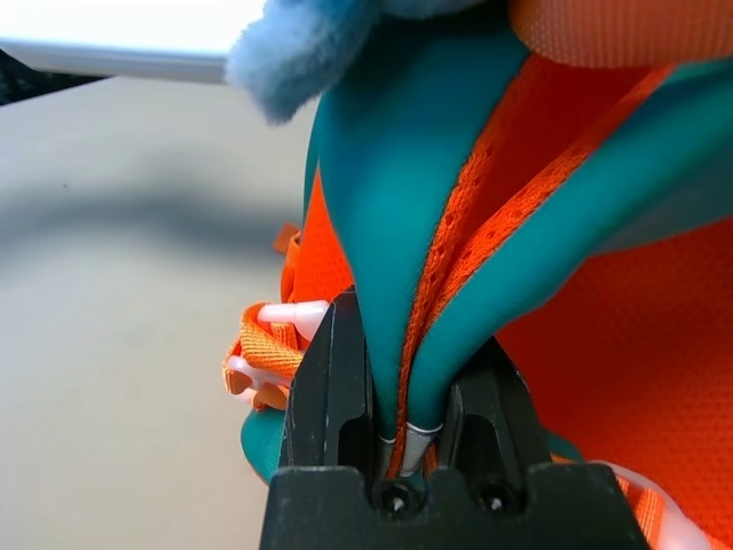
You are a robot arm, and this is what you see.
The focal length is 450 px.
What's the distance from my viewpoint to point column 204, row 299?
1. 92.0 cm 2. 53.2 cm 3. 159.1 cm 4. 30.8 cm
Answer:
4
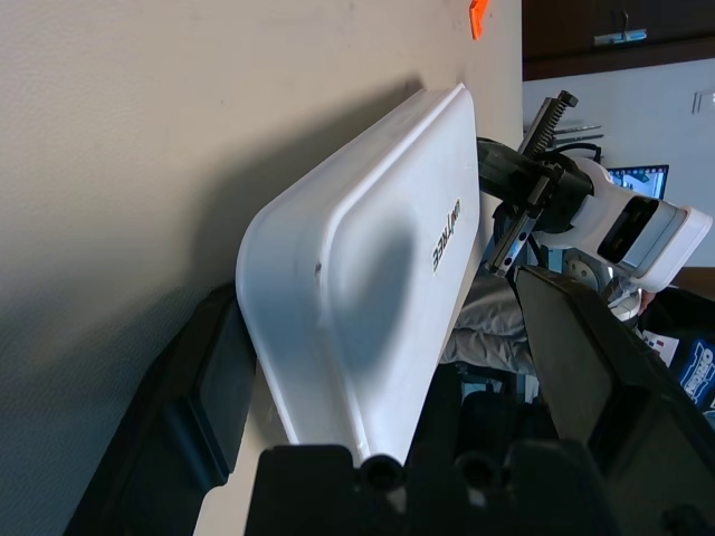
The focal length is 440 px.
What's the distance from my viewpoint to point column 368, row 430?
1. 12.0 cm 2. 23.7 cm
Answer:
1
